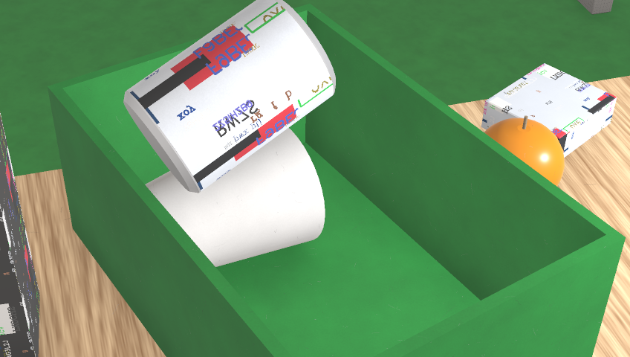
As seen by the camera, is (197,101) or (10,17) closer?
(197,101)

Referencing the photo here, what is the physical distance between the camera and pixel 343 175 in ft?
2.477

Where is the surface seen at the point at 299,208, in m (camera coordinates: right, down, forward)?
(-0.010, 0.019, 0.641)

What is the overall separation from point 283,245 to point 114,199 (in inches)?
4.81

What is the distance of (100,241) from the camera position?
0.655 meters

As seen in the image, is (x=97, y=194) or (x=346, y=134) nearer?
(x=97, y=194)

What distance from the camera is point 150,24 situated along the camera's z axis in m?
2.549

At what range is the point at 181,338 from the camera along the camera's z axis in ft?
1.893

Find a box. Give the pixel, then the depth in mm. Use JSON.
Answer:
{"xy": [553, 105], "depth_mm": 791}

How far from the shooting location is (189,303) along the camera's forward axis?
1.779 feet

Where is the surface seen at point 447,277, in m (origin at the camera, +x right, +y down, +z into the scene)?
(0.089, 0.067, 0.673)

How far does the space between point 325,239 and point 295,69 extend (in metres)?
0.162

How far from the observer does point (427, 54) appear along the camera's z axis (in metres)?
2.457

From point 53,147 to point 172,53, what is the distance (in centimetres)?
154.1

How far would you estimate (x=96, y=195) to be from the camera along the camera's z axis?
2.052 feet

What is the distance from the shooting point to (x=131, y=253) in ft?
1.980

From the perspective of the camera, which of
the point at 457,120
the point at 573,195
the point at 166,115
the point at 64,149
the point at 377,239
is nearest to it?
the point at 166,115

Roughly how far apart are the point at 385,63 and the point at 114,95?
0.589ft
